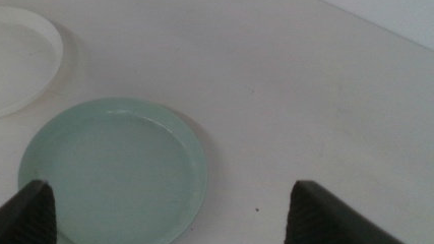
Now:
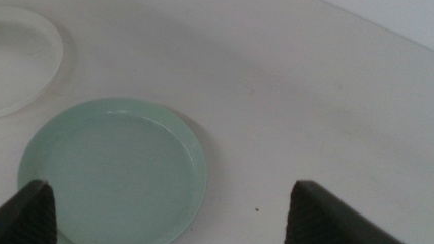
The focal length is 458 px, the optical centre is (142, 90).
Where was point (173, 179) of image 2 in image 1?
[173, 179]
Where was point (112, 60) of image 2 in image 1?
[112, 60]
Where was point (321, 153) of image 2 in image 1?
[321, 153]
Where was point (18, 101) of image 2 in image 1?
[18, 101]
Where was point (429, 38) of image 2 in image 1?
[429, 38]
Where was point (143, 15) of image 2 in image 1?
[143, 15]
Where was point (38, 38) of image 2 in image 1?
[38, 38]
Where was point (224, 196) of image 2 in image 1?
[224, 196]
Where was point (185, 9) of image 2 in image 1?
[185, 9]
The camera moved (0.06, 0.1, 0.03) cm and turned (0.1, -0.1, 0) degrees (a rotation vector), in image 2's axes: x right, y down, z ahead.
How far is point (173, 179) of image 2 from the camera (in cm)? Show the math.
In image 1: (173, 179)
Lens distortion: small
Without the rotation = (173, 179) rotated by (-0.1, 0.1, 0) degrees = (174, 180)
Disparity in x = 174 − 173 = 1 px, too small to triangulate
Depth ≈ 46.0 cm
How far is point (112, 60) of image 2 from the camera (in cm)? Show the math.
In image 1: (112, 60)
Lens distortion: small
Without the rotation = (112, 60) rotated by (-0.1, 0.1, 0) degrees = (113, 61)
Disparity in x = 113 − 112 = 1 px, too small to triangulate
Depth ≈ 57.8 cm
